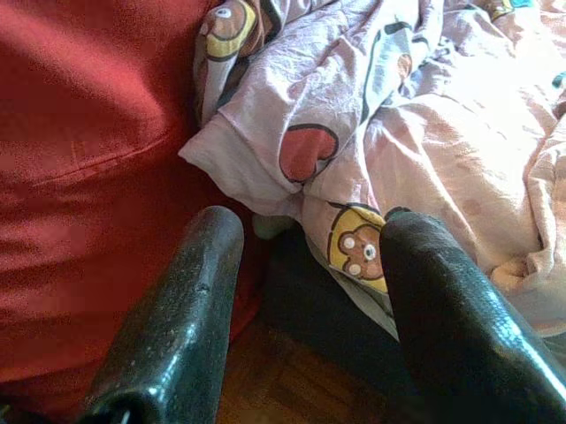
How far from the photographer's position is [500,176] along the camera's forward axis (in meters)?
0.310

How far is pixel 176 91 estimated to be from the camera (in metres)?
0.288

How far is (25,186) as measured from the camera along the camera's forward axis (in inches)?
8.64

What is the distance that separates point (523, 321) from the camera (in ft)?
0.193

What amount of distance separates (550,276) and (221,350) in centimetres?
28.2

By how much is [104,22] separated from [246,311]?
507 millimetres

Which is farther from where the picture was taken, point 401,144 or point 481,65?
point 481,65

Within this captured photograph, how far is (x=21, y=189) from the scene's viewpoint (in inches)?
8.64

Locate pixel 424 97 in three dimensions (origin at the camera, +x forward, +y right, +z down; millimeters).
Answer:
(368, 147, -117)

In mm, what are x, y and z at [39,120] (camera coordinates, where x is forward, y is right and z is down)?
(196, -134, -50)

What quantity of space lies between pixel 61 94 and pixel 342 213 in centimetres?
22.6

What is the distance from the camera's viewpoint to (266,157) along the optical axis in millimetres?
312

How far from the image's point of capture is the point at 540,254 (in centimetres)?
25.9

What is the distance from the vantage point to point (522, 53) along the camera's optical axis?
492mm

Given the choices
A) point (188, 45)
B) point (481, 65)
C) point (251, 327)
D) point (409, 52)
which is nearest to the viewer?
point (188, 45)

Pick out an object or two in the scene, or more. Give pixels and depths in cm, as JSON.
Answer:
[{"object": "red cushion", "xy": [89, 132], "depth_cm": 23.0}]

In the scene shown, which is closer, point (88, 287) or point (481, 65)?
point (88, 287)

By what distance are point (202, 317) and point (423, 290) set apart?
1.77 inches
